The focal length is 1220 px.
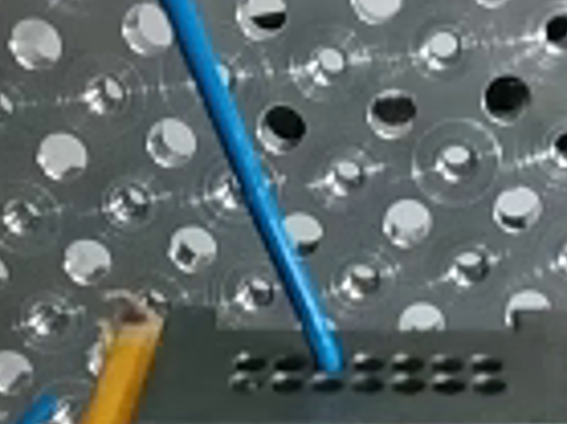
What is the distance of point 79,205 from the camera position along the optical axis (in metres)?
0.236

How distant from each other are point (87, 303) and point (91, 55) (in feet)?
0.158

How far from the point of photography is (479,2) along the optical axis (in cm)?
21.9

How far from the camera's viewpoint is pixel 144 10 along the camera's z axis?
22.4cm

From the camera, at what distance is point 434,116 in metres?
0.225

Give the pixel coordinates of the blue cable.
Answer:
[205,59]

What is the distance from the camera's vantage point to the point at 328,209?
0.232 meters

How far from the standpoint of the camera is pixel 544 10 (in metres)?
0.218

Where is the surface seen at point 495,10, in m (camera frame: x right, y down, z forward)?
(0.038, -0.036, 0.219)

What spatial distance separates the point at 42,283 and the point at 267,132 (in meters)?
0.053

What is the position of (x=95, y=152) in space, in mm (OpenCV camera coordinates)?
(-35, -11, 233)

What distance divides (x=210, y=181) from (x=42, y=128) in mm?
32

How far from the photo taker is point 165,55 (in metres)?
0.226

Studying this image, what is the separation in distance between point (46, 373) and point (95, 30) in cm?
6.8

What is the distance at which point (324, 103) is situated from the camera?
0.226m
